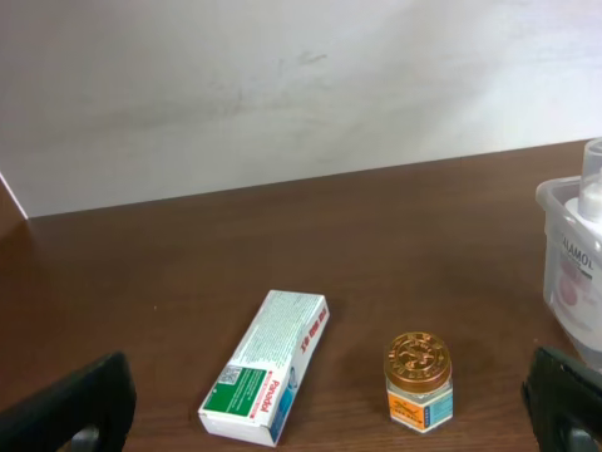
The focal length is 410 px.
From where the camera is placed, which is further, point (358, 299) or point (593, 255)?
point (358, 299)

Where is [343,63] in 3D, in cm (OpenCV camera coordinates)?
(5.7, -22.0, 54.9)

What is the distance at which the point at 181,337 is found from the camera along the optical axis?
0.37 meters

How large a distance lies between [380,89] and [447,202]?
0.19 meters

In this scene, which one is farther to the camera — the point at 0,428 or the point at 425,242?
the point at 425,242

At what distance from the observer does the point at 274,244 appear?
48.1 centimetres

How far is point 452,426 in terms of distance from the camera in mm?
245

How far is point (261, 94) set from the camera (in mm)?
580

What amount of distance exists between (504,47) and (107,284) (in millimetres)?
576

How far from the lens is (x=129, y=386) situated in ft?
0.32

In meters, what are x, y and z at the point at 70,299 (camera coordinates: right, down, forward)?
(-0.252, 0.081, 0.467)

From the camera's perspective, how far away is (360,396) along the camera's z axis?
27.9 centimetres

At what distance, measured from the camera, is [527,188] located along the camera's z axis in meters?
0.47

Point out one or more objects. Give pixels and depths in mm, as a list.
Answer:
- cardboard box [266,368]: 276 mm

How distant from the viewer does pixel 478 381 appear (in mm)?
267

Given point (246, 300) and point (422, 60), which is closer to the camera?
point (246, 300)

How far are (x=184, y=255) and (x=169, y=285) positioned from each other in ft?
0.19

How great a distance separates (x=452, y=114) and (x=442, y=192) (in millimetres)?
135
